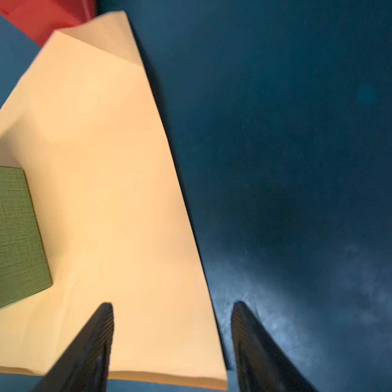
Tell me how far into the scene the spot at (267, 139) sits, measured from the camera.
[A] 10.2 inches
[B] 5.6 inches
[B]
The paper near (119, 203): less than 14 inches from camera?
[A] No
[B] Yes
[B]
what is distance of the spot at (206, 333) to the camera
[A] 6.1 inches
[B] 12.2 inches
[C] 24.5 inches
[A]
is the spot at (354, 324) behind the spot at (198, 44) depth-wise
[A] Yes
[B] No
[B]
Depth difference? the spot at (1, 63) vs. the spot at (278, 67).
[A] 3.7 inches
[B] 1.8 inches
[A]
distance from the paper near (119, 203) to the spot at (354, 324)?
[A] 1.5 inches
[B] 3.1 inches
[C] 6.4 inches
[C]
